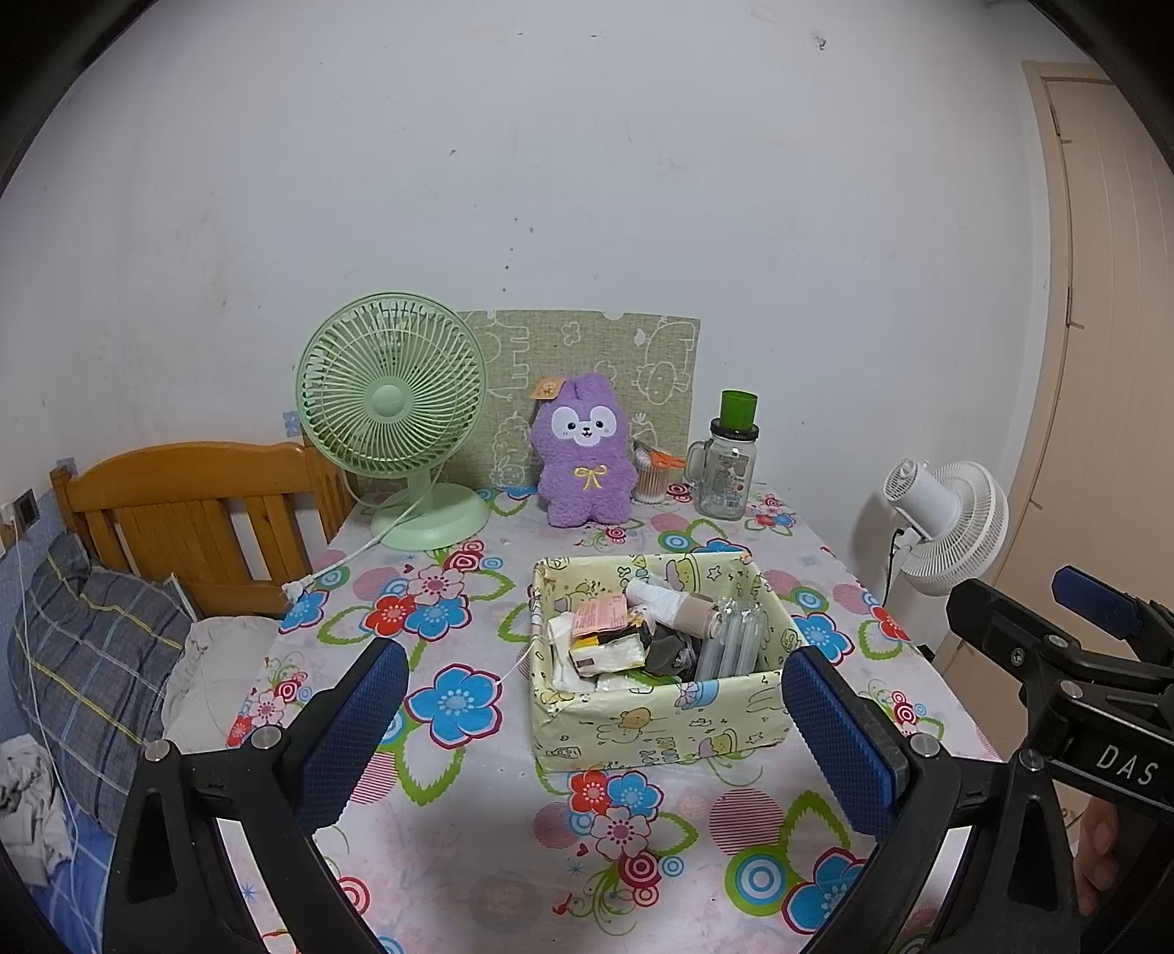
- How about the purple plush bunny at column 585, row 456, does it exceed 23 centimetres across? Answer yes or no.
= No.
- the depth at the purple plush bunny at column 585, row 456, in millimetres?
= 607
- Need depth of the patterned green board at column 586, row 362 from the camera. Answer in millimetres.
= 664
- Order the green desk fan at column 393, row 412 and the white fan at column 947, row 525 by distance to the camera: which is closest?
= green desk fan
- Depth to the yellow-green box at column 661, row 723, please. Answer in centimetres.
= 26.6
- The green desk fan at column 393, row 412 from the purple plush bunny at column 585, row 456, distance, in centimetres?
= 26.7
